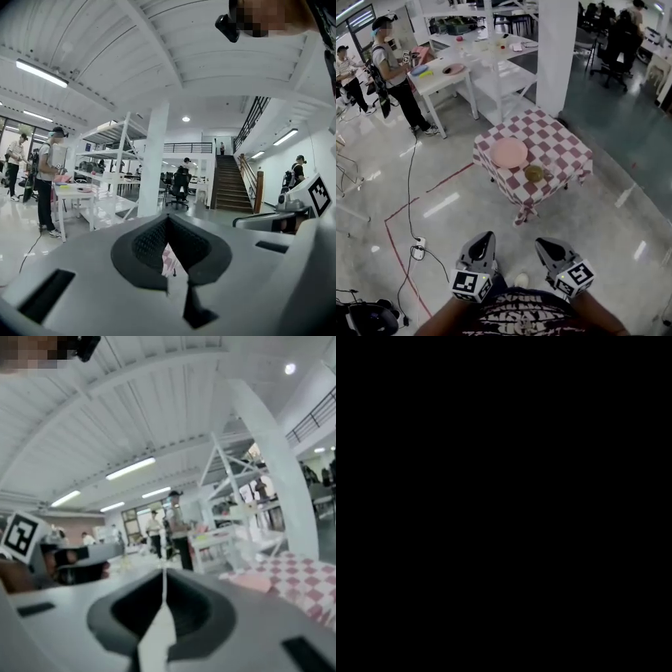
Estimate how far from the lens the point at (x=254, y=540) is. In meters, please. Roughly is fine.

Around 1.4 m

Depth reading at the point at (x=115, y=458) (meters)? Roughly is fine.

Around 2.6 m

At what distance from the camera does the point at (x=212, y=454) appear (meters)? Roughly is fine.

Around 1.5 m

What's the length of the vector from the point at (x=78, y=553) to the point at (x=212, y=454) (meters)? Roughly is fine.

Around 1.7 m

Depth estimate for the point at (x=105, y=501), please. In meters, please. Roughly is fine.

Around 4.7 m

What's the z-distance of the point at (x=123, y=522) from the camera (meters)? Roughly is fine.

Around 4.9 m

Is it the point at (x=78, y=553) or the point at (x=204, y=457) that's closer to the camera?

The point at (x=78, y=553)

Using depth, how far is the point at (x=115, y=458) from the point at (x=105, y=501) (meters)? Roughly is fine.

Around 2.6 m

